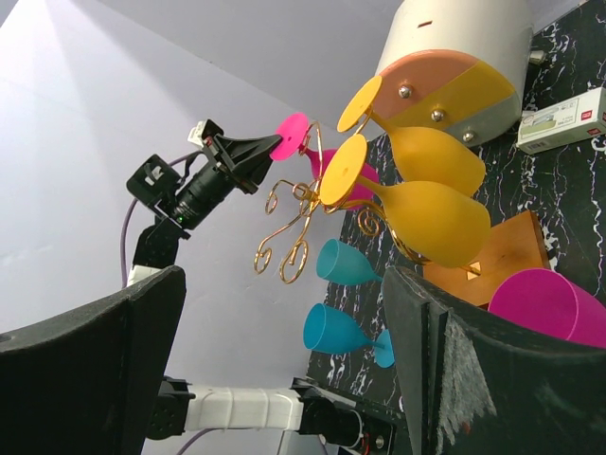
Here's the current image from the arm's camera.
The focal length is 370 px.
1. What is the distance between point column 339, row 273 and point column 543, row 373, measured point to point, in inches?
25.2 inches.
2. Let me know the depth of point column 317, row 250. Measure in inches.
42.2 inches.
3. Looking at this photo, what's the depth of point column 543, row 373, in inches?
2.1 inches.
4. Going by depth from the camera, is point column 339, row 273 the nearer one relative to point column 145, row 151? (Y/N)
Y.
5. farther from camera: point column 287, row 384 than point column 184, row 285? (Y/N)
Y.
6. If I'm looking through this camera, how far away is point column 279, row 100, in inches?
43.5 inches.
